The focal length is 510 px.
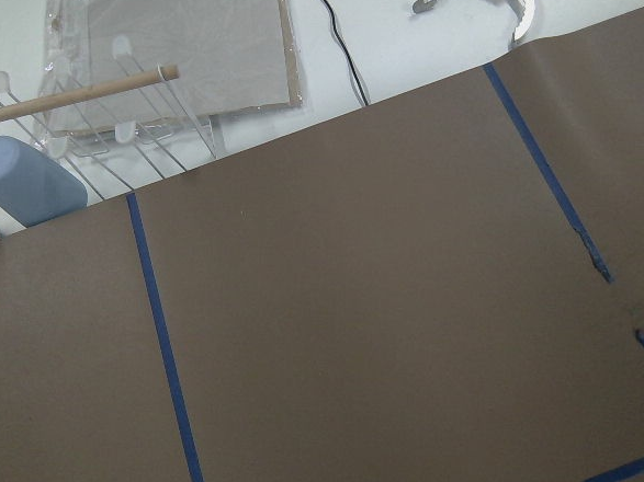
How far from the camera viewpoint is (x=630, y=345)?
1.445ft

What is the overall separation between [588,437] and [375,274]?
22.5 centimetres

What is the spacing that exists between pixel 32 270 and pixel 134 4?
42.9cm

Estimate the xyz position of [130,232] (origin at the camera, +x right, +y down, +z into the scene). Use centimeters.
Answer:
(-19.6, -0.8, 52.4)

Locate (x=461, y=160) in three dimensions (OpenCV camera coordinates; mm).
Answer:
(140, -81, 510)

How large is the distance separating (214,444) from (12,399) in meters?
0.202

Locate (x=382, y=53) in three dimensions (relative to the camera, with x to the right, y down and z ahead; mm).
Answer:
(81, -251, 680)

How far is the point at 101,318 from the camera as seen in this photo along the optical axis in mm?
500

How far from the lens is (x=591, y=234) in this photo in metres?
0.474

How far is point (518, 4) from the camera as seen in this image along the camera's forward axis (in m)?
0.677

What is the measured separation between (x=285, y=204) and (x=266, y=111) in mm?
208

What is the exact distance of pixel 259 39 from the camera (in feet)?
2.281

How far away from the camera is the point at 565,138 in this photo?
50.6 cm

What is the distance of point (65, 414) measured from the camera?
0.475 m

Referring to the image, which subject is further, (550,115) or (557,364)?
(550,115)

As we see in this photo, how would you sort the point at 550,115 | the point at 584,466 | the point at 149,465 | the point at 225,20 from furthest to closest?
the point at 225,20
the point at 550,115
the point at 149,465
the point at 584,466

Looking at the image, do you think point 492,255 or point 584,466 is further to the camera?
point 492,255

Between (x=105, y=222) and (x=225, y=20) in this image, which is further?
(x=225, y=20)

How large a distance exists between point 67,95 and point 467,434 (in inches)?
19.02

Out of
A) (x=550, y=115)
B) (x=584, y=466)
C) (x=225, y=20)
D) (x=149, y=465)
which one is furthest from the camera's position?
(x=225, y=20)

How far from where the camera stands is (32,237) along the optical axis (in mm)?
534

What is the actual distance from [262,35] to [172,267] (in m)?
0.367

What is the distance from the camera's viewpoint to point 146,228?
524mm
